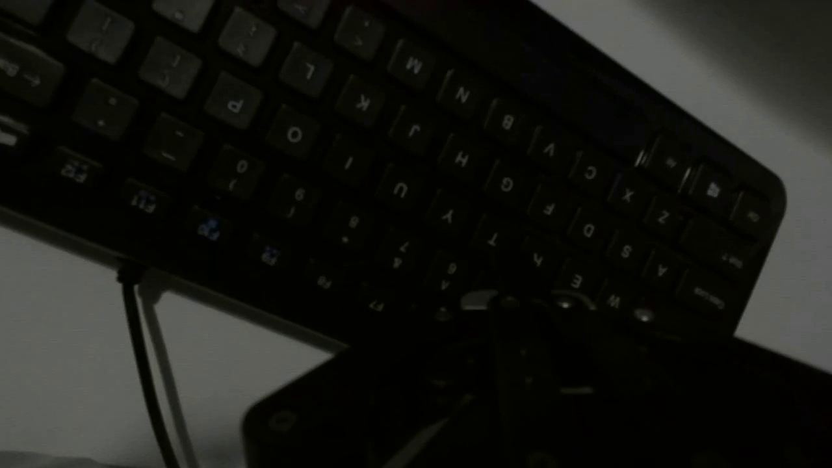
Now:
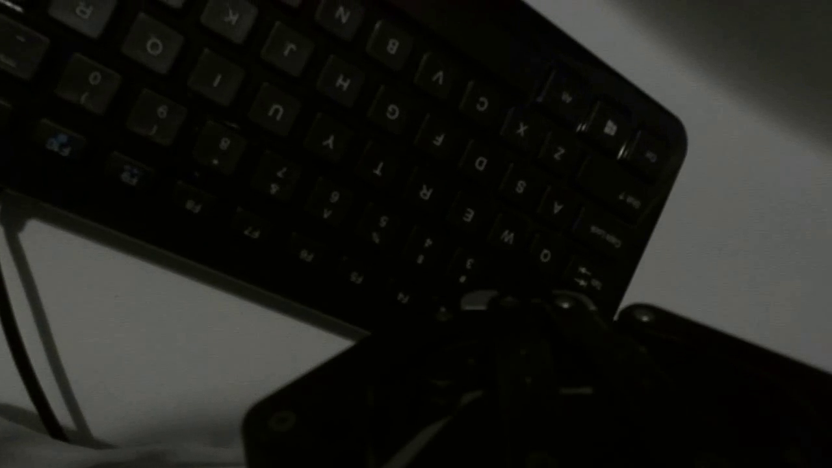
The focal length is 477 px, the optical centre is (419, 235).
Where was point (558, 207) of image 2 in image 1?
[662, 269]
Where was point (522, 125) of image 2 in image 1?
[628, 191]
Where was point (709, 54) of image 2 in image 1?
[804, 110]
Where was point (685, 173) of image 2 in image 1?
[781, 228]
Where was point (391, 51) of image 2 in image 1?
[506, 126]
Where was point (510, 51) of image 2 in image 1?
[616, 119]
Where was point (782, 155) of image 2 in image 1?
out of view
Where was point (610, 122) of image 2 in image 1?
[712, 184]
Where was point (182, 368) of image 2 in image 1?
hidden
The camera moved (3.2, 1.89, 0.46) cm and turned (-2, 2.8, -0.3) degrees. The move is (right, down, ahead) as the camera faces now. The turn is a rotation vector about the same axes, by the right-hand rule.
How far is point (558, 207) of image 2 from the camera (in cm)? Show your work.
Same point in image 1: (662, 269)
Lens distortion: small
With the camera's turn undone = (662, 269) rotated by (2, -2.8, 0.3) degrees = (633, 253)
Shift in x = 633 - 558 = 75 px
Pixels from centre = 633 - 419 = 214 px
Depth = (focal length × move right - pixels from centre × move ahead) / shift = (477 × 3.2 - 214 × 0.46) / 75 = (1526.4 - 98.44) / 75 = 1427.96 / 75 = 19.0 cm
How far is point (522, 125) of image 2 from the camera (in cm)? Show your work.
Same point in image 1: (628, 191)
Lens distortion: small
With the camera's turn undone = (628, 191) rotated by (2, -2.8, 0.3) degrees = (602, 176)
Shift in x = 602 - 522 = 80 px
Pixels from centre = 602 - 419 = 183 px
Depth = (focal length × move right - pixels from centre × move ahead) / shift = (477 × 3.2 - 183 × 0.46) / 80 = (1526.4 - 84.18) / 80 = 1442.22 / 80 = 18.0 cm
